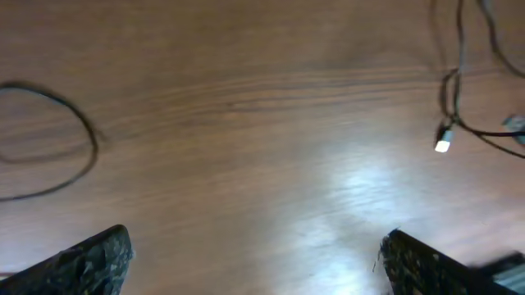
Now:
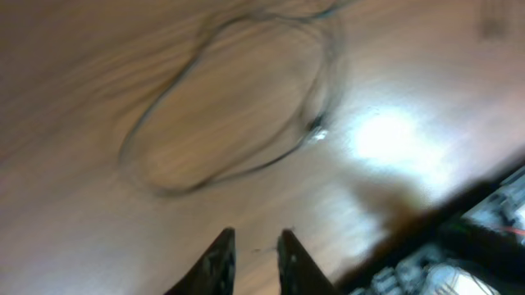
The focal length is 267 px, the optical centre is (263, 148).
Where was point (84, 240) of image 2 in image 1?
[167, 225]
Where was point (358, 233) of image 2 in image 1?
[374, 282]
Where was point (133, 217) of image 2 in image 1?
[214, 217]
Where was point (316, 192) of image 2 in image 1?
[357, 239]
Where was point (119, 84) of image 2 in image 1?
[251, 104]
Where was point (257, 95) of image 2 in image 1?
[346, 147]
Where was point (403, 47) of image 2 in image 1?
[458, 144]
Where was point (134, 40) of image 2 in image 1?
[277, 73]
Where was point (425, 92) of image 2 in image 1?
[461, 183]
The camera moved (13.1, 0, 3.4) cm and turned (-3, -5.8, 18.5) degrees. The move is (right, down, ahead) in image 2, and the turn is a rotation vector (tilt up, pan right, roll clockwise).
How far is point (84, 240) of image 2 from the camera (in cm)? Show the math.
Match in image 1: (167, 225)
Lens distortion: small
Corrected for the turn = (167, 225) rotated by (3, 5.8, -18.5) degrees = (223, 230)
Parallax in x = 223 − 84 = 139 px
Pixels from centre = 223 − 263 = -40 px
Depth = (focal length × move right − pixels from centre × move ahead) ÷ parallax = (267 × 13.1 − (-40) × 3.4) ÷ 139 = (3497.7 − (-136)) ÷ 139 = 3633.7 ÷ 139 = 26.1 cm
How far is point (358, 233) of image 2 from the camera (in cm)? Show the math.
Match in image 1: (374, 282)
Lens distortion: small
Corrected for the turn = (374, 282) rotated by (3, 5.8, -18.5) degrees = (441, 225)
Parallax in x = 441 − 358 = 83 px
Pixels from centre = 441 − 263 = 178 px
Depth = (focal length × move right − pixels from centre × move ahead) ÷ parallax = (267 × 13.1 − 178 × 3.4) ÷ 83 = (3497.7 − 605.2) ÷ 83 = 2892.5 ÷ 83 = 34.8 cm
